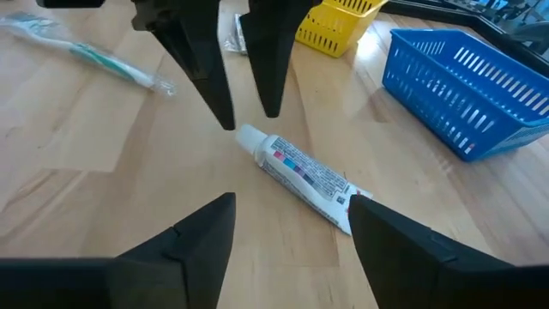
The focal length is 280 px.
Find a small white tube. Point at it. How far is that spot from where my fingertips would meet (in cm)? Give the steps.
Where the fingertips would meet: at (299, 203), depth ≈ 10.9 cm
Small white tube: at (310, 179), depth ≈ 17.8 cm
Ahead = object depth − fingertip depth = 17.8 − 10.9 = 6.9 cm
Right of the fingertips ≈ 1.3 cm
Down from the fingertips ≈ -0.4 cm
Straight-line distance = √(ahead² + right² + down²) = √(6.9² + 1.3² + (-0.4)²) = 7.0 cm
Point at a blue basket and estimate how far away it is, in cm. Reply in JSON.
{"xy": [472, 93], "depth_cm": 21.9}
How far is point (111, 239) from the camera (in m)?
0.148
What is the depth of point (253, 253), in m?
0.156
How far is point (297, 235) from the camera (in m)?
0.169
